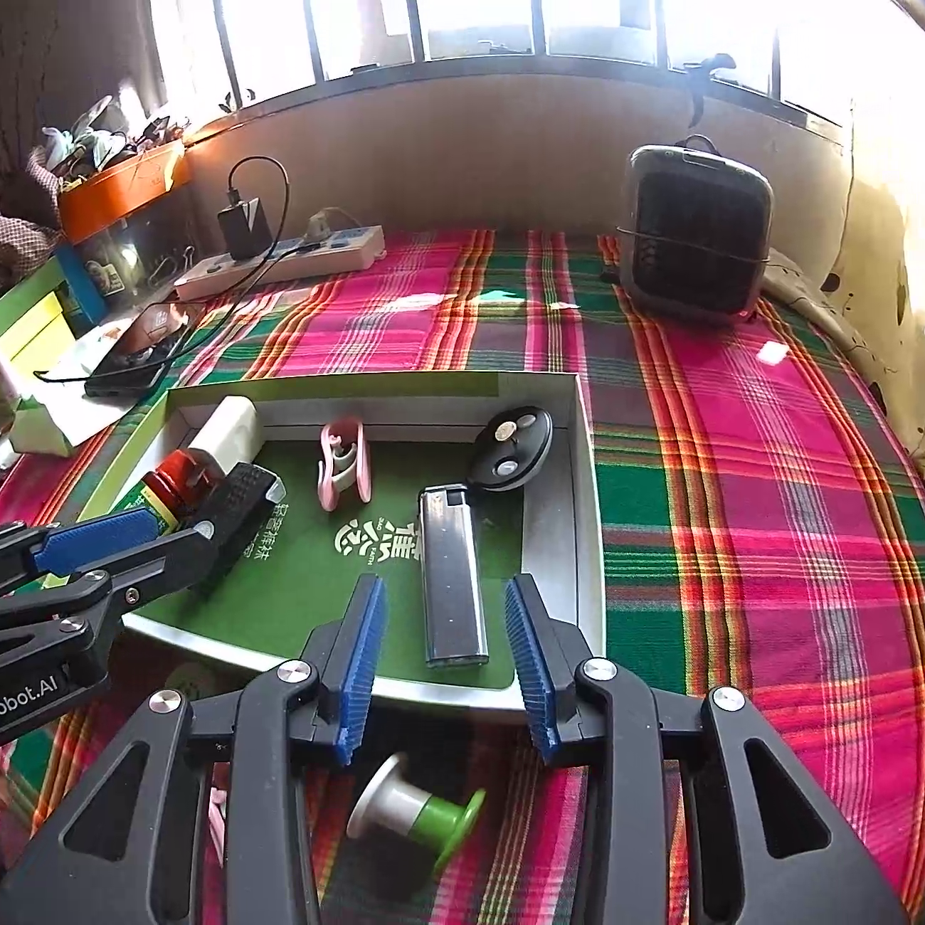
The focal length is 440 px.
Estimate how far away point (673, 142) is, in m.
0.325
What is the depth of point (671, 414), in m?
0.221
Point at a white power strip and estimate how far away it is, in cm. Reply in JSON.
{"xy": [351, 248], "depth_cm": 38.2}
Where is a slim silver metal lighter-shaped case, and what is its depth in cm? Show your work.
Position in the image: (453, 608)
Edge pixels: (423, 576), (477, 573)
Apparent span = √((477 - 423)² + (576 - 573)²) = 54 px
Physical span ≈ 2.0 cm
Distance = focal length × physical span / apparent span = 440 × 2.0 / 54 = 16.3 cm
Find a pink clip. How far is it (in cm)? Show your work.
Position in the image: (343, 464)
Edge pixels: (319, 466), (368, 462)
Apparent span = √((368 - 319)² + (466 - 462)²) = 49 px
Physical span ≈ 2.3 cm
Distance = focal length × physical span / apparent span = 440 × 2.3 / 49 = 20.7 cm
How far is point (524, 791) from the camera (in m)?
0.117
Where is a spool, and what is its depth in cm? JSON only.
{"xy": [390, 801], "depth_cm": 9.8}
